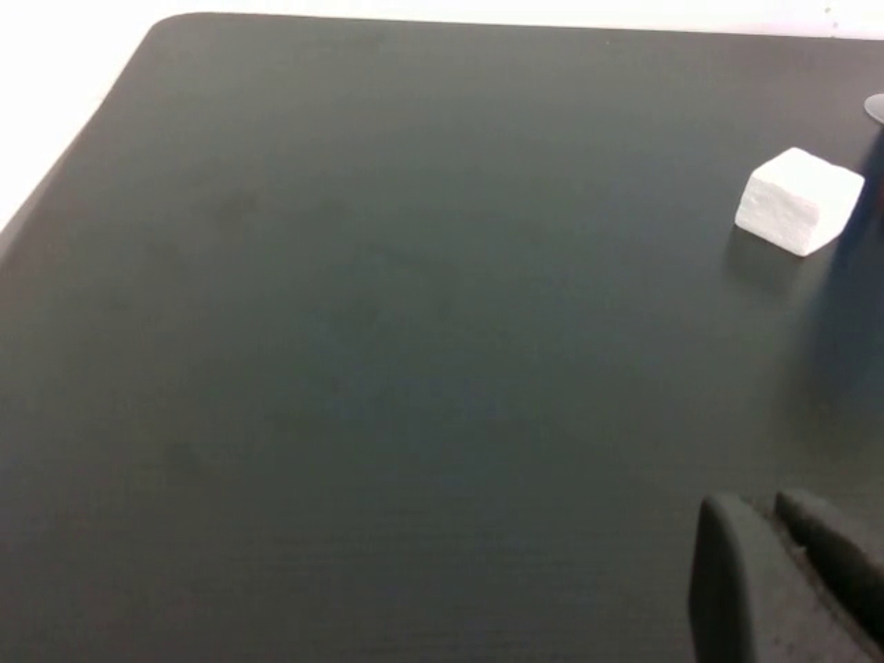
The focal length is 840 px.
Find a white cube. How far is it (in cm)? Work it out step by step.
Position in the image: (799, 200)
Edge pixels: (749, 179), (846, 223)
Size in pixels = sqrt((846 - 749)**2 + (223 - 179)**2) = 107 px
Actual size ~ 4.6 cm
Depth = focal length * actual size / size in pixels = 840 * 4.6 / 107 = 36.1 cm
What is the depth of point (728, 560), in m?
0.093
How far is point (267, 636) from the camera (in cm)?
20.7
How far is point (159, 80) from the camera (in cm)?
46.4
